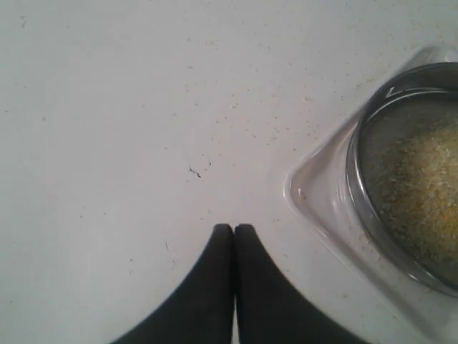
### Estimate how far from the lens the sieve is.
360 mm.

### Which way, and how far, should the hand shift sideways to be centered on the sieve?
Right 190 mm.

